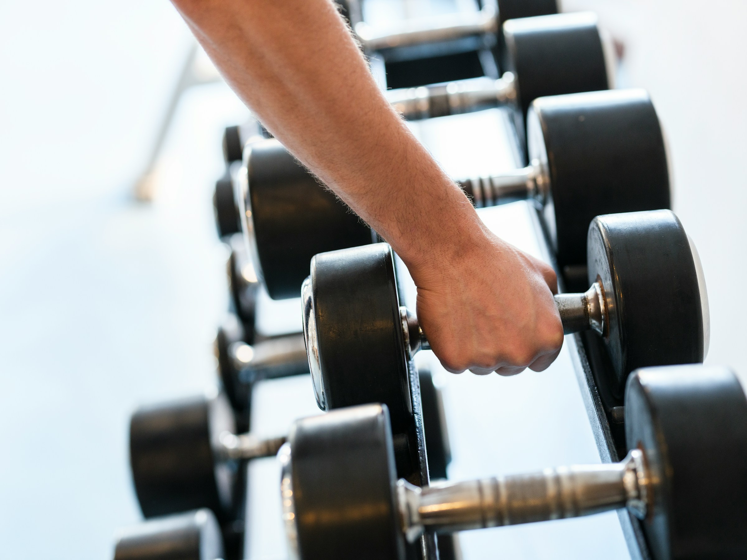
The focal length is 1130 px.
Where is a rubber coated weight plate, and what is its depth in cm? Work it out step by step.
Position in the image: (647, 290)
Endpoints: (633, 213), (659, 364)
Apparent span = √((659 - 633)² + (364 - 213)²) = 153 px
Actual span ≈ 10.4 cm
Depth = focal length · actual span / apparent span = 1130 · 10.4 / 153 = 76.8 cm
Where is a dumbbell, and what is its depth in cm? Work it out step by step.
Position in the image: (556, 179)
Endpoints: (246, 227), (664, 149)
Apparent span = √((664 - 246)² + (227 - 149)²) = 425 px
Actual span ≈ 34.3 cm
Depth = focal length · actual span / apparent span = 1130 · 34.3 / 425 = 91.2 cm
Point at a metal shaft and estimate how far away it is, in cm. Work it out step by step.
Position in the image: (525, 497)
Endpoints: (402, 512), (648, 483)
Apparent span = √((648 - 402)² + (512 - 483)²) = 248 px
Actual span ≈ 15.0 cm
Depth = focal length · actual span / apparent span = 1130 · 15.0 / 248 = 68.3 cm
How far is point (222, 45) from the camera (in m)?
0.740
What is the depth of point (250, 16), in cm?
72.4
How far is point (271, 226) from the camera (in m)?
0.914
